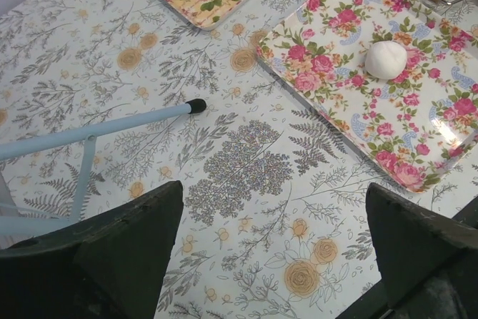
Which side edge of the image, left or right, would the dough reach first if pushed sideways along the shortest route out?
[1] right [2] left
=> [1]
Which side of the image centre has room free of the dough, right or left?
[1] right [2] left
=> [2]
